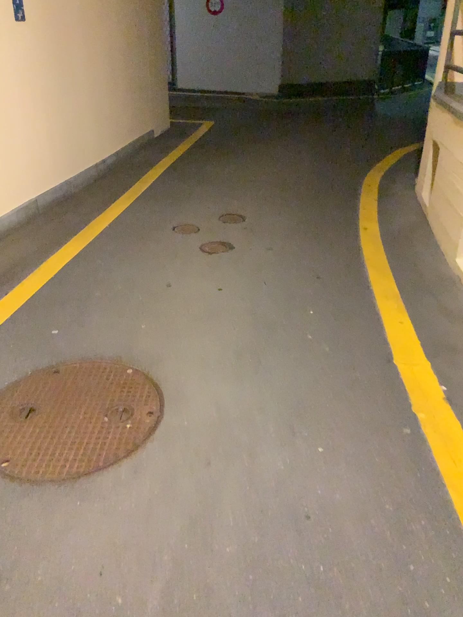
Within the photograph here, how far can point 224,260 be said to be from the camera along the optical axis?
3557mm

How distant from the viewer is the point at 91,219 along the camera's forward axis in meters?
4.27

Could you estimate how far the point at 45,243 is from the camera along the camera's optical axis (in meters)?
3.85

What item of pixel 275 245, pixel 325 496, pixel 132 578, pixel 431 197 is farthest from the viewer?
pixel 431 197

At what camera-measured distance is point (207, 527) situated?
165cm

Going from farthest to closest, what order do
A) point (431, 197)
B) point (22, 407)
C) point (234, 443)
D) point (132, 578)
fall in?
point (431, 197)
point (22, 407)
point (234, 443)
point (132, 578)

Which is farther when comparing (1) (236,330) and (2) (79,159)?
(2) (79,159)

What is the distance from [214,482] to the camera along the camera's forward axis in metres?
1.82

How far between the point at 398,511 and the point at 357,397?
0.60 meters

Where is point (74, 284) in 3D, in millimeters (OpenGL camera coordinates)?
(-985, 110, -3238)

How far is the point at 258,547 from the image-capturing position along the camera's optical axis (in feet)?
5.21

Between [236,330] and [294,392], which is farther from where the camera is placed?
[236,330]

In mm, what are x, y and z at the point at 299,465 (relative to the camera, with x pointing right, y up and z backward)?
(252, -602, -1885)

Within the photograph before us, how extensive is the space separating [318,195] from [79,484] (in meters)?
3.67

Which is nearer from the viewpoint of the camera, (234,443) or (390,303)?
(234,443)

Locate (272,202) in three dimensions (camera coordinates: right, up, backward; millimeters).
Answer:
(382, 903, -4656)

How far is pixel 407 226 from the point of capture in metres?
4.12

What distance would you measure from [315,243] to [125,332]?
172 cm

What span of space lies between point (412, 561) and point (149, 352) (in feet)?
4.92

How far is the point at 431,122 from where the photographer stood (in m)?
4.18

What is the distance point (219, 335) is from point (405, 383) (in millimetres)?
951

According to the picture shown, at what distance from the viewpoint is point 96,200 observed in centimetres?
469

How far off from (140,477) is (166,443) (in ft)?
0.63
